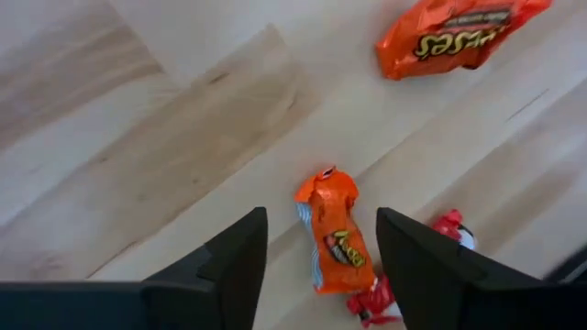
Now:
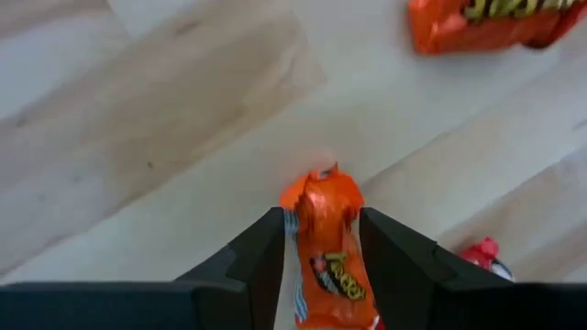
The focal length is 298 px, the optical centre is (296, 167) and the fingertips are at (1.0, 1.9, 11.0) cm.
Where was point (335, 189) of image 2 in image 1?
[336, 184]
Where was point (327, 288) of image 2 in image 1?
[338, 258]
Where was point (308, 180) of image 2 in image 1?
[316, 180]
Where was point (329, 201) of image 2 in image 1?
[333, 193]
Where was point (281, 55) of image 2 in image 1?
[287, 90]
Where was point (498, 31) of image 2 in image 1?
[440, 62]
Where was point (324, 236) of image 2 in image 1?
[332, 220]
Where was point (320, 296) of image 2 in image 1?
[332, 266]
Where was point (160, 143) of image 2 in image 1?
[202, 164]
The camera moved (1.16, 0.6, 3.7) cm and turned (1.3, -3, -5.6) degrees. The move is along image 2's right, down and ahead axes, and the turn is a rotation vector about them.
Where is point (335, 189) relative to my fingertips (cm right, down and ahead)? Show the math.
Match in image 1: (336, 184)
Lens distortion: small
Without the rotation = (336, 184) rotated by (-1.3, 3, 5.6) degrees = (350, 196)
Shift in x = 350 - 335 = 15 px
Pixels from centre = 350 - 296 = 54 px
Depth = (focal length * move right - pixels from centre * move ahead) / shift = (298 * 1.16 - 54 * 3.7) / 15 = (345.68 - 199.8) / 15 = 145.88 / 15 = 9.7 cm
Right of the camera = (x - centre x) * depth / focal length = (335 - 296) * 9.7 / 298 = 1.3 cm
Down from the camera = (y - centre y) * depth / focal length = (189 - 167) * 9.7 / 298 = 0.7 cm
From the fingertips = (right, down, depth) - fingertips = (1.3, 0.7, 9.7) - (1.0, 1.9, 11.0) = (0.3, -1.2, -1.3) cm
If I closed now, would that point be between the fingertips? maybe
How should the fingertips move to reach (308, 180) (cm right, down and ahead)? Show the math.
Match in image 1: (316, 180)
Lens distortion: small
Without the rotation = (316, 180) rotated by (-1.3, 3, 5.6) degrees = (330, 190)
Shift in x = 330 - 308 = 22 px
Pixels from centre = 330 - 296 = 34 px
Depth = (focal length * move right - pixels from centre * move ahead) / shift = (298 * 1.16 - 34 * 3.7) / 22 = (345.68 - 125.8) / 22 = 219.88 / 22 = 10.0 cm
Right of the camera = (x - centre x) * depth / focal length = (308 - 296) * 10.0 / 298 = 0.4 cm
Down from the camera = (y - centre y) * depth / focal length = (180 - 167) * 10.0 / 298 = 0.4 cm
From the fingertips = (right, down, depth) - fingertips = (0.4, 0.4, 10.0) - (1.0, 1.9, 11.0) = (-0.6, -1.5, -1.0) cm
If I closed now, would that point be between the fingertips? maybe
